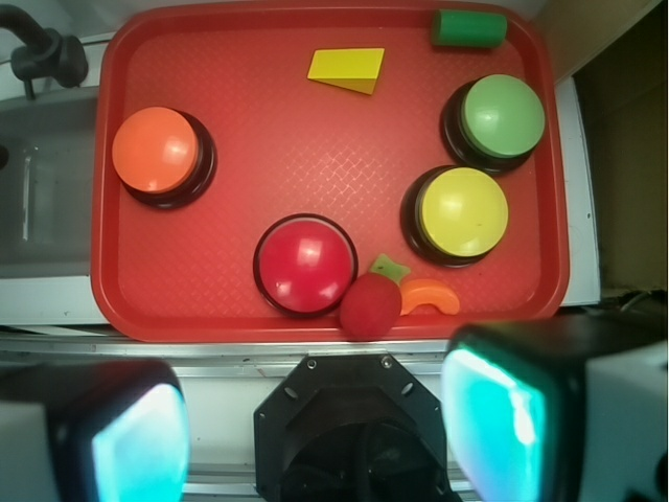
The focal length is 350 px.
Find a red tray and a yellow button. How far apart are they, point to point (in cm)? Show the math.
Red tray: at (305, 146), depth ≈ 31.0 cm
Yellow button: at (463, 208), depth ≈ 26.8 cm
Gap across the image ≈ 13.9 cm
Depth gap = 31.0 - 26.8 = 4.2 cm
Distance = sqrt(gap across the image^2 + depth gap^2) = sqrt(13.9^2 + 4.2^2) = 14.5 cm
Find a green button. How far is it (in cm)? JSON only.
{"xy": [503, 110], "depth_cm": 27.3}
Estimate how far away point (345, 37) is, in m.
0.317
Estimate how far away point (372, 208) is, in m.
0.307
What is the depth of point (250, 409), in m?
0.294
